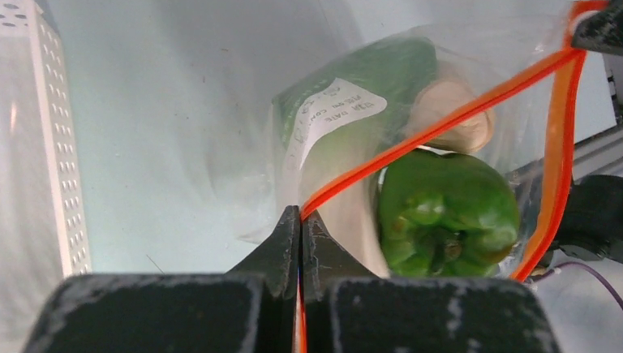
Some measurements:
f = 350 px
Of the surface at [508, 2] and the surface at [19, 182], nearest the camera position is the surface at [19, 182].
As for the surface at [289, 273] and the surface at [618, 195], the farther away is the surface at [618, 195].
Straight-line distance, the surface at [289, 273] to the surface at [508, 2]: 542mm.
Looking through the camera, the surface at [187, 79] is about 342mm away.
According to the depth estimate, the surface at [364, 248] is 180mm from the camera.
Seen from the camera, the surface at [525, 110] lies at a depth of 485mm.
